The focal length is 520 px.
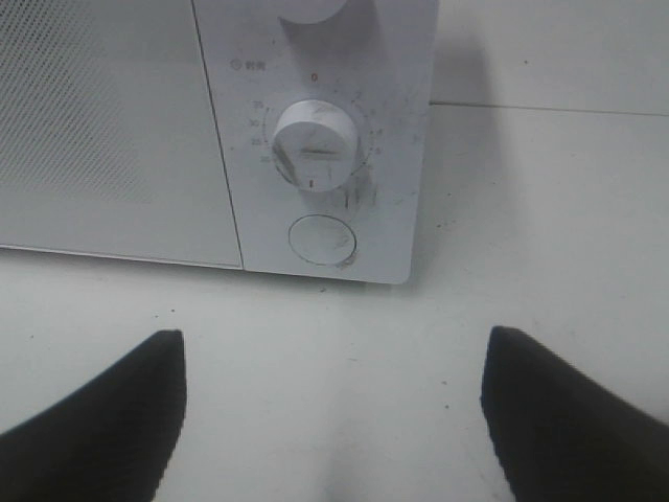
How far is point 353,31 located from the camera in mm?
198

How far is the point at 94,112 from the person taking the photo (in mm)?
240

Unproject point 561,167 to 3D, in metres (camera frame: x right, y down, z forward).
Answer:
(0.178, -0.049, 0.411)

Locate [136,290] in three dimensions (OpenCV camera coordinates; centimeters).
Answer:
(-11.6, 3.5, 30.7)

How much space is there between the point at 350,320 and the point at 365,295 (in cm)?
2.1

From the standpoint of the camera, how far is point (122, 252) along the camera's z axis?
0.299m

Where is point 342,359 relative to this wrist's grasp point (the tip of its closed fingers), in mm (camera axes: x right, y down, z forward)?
(4, 35, 150)

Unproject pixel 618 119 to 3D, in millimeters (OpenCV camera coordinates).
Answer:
(254, -99, 471)

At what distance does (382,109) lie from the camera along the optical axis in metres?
0.217

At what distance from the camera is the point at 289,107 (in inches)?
8.74

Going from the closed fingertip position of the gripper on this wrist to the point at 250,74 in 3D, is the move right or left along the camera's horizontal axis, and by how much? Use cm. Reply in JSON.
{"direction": "left", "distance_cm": 3.5}

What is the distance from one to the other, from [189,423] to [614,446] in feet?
0.687

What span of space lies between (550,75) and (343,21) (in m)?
0.412

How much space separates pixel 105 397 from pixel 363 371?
19.1 centimetres

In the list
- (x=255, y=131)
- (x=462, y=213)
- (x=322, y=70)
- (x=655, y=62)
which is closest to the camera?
(x=322, y=70)

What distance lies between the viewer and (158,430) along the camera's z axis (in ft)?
0.335

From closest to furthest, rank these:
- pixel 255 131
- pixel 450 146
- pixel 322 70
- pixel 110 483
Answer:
pixel 110 483 → pixel 322 70 → pixel 255 131 → pixel 450 146

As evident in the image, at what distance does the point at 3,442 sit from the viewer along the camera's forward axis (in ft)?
0.241

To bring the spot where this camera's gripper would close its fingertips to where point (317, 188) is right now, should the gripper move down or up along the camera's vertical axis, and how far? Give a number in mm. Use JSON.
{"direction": "up", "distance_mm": 50}

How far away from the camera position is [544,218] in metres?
0.362

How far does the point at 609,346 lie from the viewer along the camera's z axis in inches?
10.95

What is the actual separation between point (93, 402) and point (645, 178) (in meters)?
0.425

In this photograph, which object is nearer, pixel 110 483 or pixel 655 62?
pixel 110 483

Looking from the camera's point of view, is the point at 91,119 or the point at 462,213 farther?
the point at 462,213

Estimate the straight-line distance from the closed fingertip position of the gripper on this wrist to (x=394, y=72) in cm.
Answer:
12.9

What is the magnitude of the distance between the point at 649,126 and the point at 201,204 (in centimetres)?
40.4

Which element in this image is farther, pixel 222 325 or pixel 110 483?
pixel 222 325
